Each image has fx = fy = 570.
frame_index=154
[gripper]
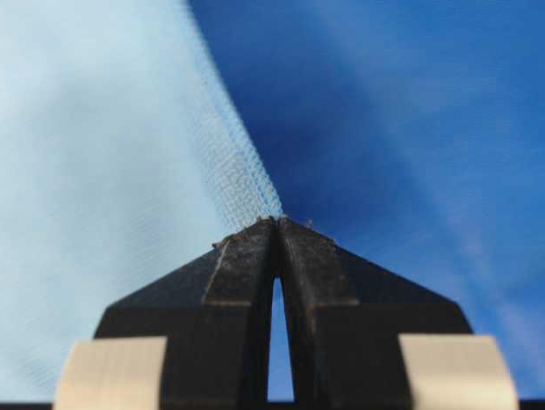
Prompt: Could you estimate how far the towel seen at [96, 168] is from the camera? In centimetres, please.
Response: 20.4 cm

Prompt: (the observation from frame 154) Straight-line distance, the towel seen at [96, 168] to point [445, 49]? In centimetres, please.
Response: 14.0 cm

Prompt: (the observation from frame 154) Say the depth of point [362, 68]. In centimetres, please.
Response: 22.3 cm

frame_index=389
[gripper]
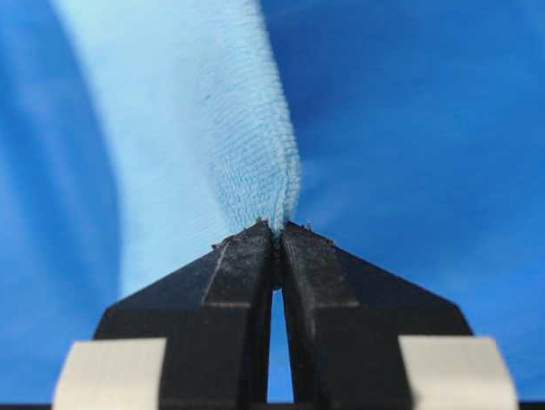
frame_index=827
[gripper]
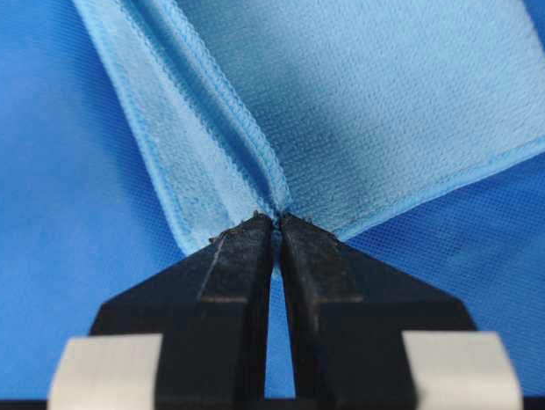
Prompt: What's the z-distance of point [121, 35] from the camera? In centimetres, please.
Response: 19.6 cm

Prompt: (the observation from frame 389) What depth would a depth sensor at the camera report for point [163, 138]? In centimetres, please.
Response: 29.4 cm

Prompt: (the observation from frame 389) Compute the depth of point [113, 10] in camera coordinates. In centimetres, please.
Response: 29.6 cm

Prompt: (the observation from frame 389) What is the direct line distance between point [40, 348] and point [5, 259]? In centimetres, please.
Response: 5.2 cm

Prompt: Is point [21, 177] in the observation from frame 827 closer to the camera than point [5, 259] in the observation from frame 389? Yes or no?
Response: yes

